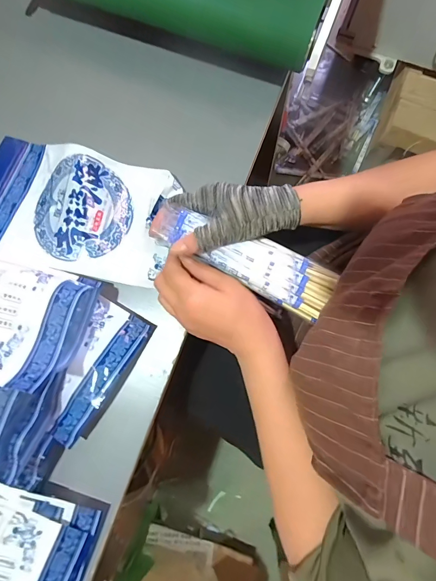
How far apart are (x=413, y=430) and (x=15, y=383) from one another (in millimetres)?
321

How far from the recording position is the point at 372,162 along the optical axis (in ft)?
3.019

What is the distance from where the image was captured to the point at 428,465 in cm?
18.2

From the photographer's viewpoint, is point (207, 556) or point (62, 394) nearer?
point (62, 394)

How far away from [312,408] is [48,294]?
274 millimetres

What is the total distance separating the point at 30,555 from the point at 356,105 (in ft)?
3.998

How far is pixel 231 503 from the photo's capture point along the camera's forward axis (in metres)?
0.922

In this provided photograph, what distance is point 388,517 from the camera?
18.9 cm

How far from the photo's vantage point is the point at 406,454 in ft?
0.627

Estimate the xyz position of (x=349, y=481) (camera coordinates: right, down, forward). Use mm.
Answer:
(83, 117, 220)

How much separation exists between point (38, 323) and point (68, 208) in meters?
0.135

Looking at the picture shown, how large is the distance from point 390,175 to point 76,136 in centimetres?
45.7

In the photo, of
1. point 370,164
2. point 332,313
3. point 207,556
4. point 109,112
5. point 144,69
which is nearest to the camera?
point 332,313

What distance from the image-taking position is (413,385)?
0.656 feet

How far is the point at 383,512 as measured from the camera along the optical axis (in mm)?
193

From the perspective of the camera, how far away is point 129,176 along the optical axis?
0.421 meters

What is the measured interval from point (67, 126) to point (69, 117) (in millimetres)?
15

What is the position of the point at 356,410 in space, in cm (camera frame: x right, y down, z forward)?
(8.7, 7.2, 21.4)

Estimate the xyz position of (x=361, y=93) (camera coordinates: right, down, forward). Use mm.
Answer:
(460, -634, 977)

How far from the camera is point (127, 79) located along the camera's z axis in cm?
45.8

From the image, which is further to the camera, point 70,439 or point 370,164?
point 370,164

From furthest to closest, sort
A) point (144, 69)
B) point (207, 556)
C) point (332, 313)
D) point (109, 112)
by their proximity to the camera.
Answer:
point (207, 556) → point (109, 112) → point (144, 69) → point (332, 313)

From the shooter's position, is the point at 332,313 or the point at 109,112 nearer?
the point at 332,313
